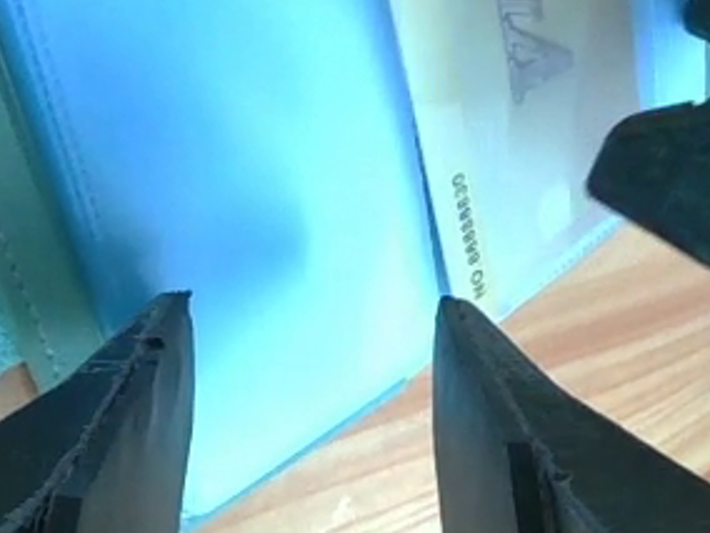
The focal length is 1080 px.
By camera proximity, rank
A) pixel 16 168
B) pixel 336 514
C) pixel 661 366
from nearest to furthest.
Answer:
pixel 16 168, pixel 336 514, pixel 661 366

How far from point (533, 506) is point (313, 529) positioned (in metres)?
0.124

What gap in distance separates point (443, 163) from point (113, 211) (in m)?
0.057

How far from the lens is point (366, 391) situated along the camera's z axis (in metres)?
0.188

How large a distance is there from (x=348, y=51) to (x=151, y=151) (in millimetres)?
34

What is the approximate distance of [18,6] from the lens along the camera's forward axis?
0.417ft

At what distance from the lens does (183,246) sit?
0.153m

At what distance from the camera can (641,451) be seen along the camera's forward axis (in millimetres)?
96

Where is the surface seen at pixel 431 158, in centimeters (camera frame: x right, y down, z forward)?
(1.2, -1.7, 17.3)

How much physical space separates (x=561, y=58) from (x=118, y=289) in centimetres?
8.7

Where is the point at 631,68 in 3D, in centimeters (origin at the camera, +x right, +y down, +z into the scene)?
(5.1, -3.7, 20.1)

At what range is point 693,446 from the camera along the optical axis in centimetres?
28.8

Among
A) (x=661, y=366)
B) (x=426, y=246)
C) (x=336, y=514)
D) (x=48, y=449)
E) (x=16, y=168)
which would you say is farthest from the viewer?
(x=661, y=366)

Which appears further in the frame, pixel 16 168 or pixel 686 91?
pixel 686 91

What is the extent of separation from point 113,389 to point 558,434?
0.042 m

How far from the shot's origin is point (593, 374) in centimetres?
24.6

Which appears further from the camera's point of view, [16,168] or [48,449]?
[16,168]

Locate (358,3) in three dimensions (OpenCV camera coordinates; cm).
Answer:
(0.0, -3.9, 15.7)

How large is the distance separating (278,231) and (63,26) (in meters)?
0.046

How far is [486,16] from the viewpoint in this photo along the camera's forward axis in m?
0.171

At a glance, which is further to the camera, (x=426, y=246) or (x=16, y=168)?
(x=426, y=246)

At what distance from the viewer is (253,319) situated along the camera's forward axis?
16.6 centimetres

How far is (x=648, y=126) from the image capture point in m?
0.152
